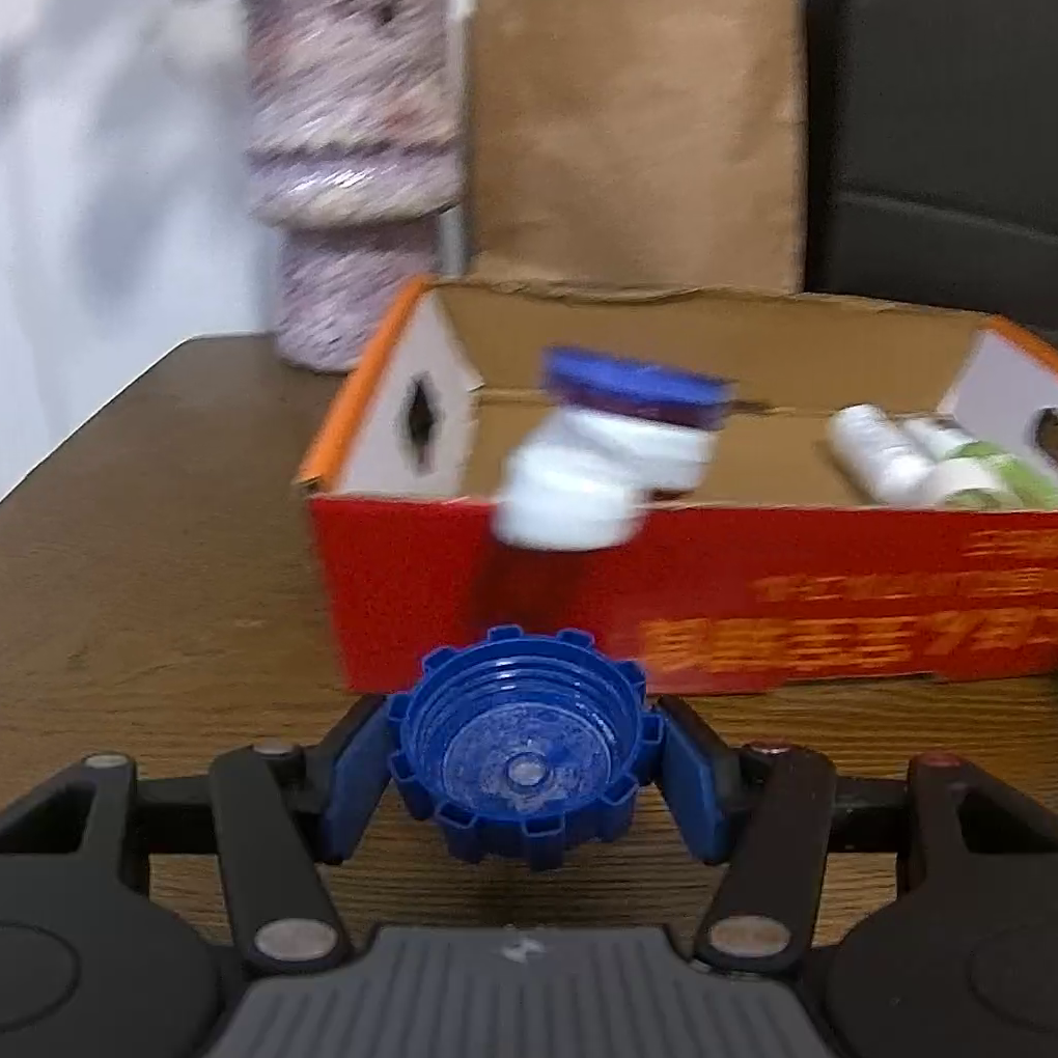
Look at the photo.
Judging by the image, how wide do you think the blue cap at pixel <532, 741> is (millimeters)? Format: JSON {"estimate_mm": 47}
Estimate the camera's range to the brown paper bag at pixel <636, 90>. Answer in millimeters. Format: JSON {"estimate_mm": 405}
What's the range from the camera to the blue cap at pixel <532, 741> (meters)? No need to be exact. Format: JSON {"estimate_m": 0.15}
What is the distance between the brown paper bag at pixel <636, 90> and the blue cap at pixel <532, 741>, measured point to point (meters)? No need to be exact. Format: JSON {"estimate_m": 0.40}
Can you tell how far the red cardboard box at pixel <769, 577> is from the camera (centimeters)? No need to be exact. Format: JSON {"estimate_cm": 20}
